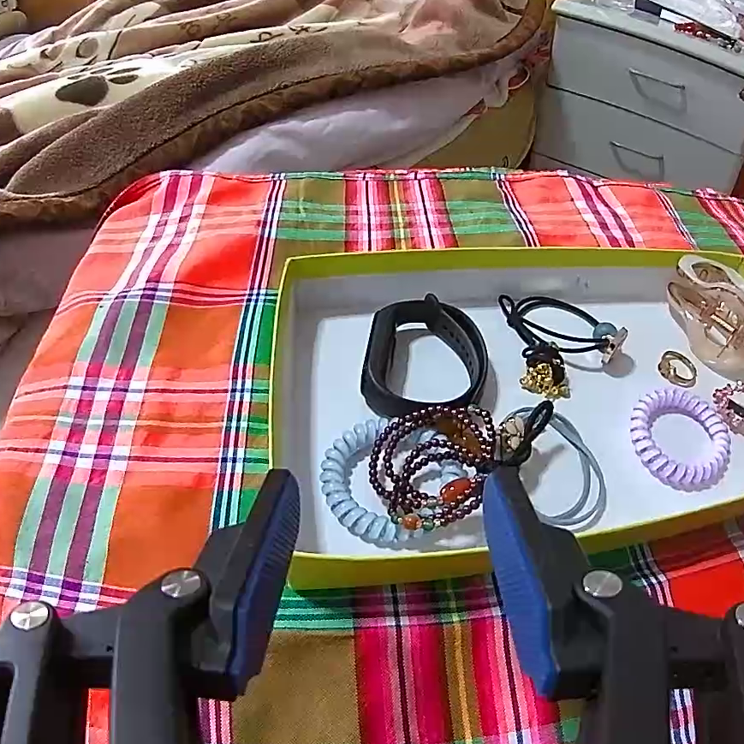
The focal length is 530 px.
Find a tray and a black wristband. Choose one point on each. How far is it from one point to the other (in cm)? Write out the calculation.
Tray: pixel (327, 296), depth ≈ 26.2 cm
Black wristband: pixel (437, 316), depth ≈ 24.9 cm
Offset in the image plane ≈ 5.5 cm
Depth offset = 26.2 - 24.9 = 1.3 cm
Total distance = √(offset in the image plane² + depth offset²) = √(5.5² + 1.3²) = 5.7 cm
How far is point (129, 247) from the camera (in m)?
0.303
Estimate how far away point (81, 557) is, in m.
0.166
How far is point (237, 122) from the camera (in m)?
0.471
